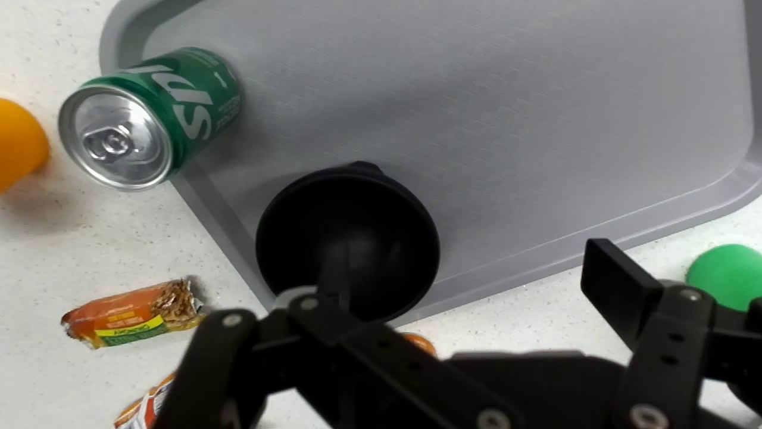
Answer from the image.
> Tell which is farther away: the black bowl or the green can.
the black bowl
> Test: the green can width greater than 0.04 m?
yes
> What's the span of the green can along its longest direction? No need to be exact.
approx. 0.11 m
